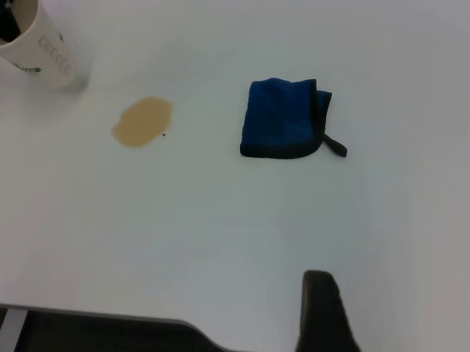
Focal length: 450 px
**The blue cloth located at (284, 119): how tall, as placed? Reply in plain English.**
It's 1.9cm tall.

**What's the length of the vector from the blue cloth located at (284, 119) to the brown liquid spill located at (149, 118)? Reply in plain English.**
18.8cm

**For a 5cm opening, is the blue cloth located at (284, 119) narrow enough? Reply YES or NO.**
NO

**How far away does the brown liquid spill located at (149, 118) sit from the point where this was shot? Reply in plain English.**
62.4cm or so.

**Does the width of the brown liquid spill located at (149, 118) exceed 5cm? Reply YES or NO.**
YES

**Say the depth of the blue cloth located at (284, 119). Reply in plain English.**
Around 59.1cm.

